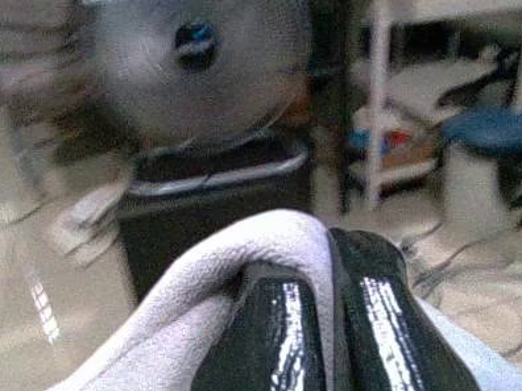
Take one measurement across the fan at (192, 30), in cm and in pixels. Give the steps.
Actual size ≈ 41.9 cm
Edges: (97, 53), (305, 5)
Size in the image = √((305 - 97)² + (53 - 5)²) = 213 px
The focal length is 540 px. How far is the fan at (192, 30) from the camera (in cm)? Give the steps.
Depth = focal length × actual size / size in the image = 540 × 41.9 / 213 = 106.2 cm
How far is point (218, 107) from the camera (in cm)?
111.1
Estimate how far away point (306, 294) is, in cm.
7.2
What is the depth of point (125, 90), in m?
1.076
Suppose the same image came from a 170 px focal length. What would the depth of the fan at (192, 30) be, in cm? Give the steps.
Depth = focal length × actual size / size in the image = 170 × 41.9 / 213 = 33.4 cm
